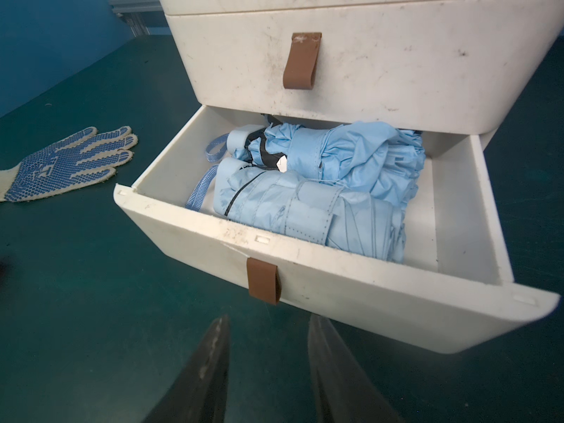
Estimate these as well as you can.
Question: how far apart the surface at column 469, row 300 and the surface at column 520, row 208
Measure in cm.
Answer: Approx. 17.8cm.

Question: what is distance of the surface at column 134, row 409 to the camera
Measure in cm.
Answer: Approx. 16.4cm.

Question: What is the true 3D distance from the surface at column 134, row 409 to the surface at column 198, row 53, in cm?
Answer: Approx. 27.0cm.

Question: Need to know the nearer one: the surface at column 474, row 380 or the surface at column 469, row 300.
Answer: The surface at column 469, row 300.

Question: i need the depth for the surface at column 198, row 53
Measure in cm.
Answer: Approx. 20.7cm.

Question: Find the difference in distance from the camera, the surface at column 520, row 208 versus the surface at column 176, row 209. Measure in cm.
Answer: Approx. 6.8cm.

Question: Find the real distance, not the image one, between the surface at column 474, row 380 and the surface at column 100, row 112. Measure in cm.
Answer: Approx. 60.7cm.

